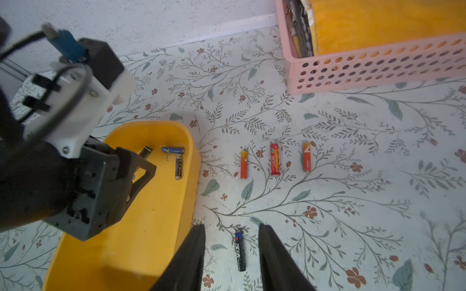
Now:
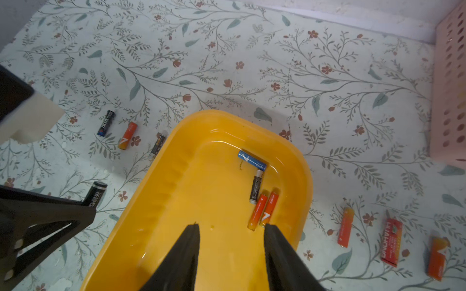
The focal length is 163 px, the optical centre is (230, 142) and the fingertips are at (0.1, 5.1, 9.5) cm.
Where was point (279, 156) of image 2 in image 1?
[182, 137]
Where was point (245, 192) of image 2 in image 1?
[172, 173]
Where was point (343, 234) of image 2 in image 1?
[241, 170]
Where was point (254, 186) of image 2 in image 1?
[176, 166]
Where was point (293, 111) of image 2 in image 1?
[196, 106]
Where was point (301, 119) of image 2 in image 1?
[202, 108]
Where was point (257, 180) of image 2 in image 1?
[178, 161]
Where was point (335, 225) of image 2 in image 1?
[238, 168]
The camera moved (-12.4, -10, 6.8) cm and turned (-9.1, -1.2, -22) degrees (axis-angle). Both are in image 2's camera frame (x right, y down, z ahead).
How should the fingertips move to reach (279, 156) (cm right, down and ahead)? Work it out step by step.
In image 1: (182, 137)
Lens distortion: small
Without the rotation = (182, 137) rotated by (9.1, 1.2, 22) degrees = (195, 94)
Disparity in x = 195 - 279 = -84 px
Pixels from centre = 195 - 230 = -35 px
Depth = (focal length * move right - pixels from centre * move ahead) / disparity = (163 * (-12.4) - (-35) * 6.8) / (-84) = (-2021.2 - (-238)) / (-84) = -1783.2 / (-84) = 21.2 cm
Right of the camera = (x - centre x) * depth / focal length = (279 - 230) * 21.2 / 163 = 6.4 cm
Down from the camera = (y - centre y) * depth / focal length = (156 - 142) * 21.2 / 163 = 1.8 cm
From the fingertips = (right, down, depth) - fingertips = (6.4, 1.8, 21.2) - (0.1, 5.1, 9.5) = (6.3, -3.3, 11.7) cm
Between the fingers? no
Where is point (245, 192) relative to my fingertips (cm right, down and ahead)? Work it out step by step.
In image 1: (172, 173)
Lens distortion: small
Without the rotation = (172, 173) rotated by (9.1, 1.2, 22) degrees = (174, 124)
Disparity in x = 174 - 245 = -71 px
Pixels from centre = 174 - 230 = -56 px
Depth = (focal length * move right - pixels from centre * move ahead) / disparity = (163 * (-12.4) - (-56) * 6.8) / (-71) = (-2021.2 - (-380.8)) / (-71) = -1640.4 / (-71) = 23.1 cm
Right of the camera ≈ 2.1 cm
Down from the camera ≈ 6.6 cm
From the fingertips = (right, down, depth) - fingertips = (2.1, 6.6, 23.1) - (0.1, 5.1, 9.5) = (2.0, 1.5, 13.6) cm
Between the fingers? no
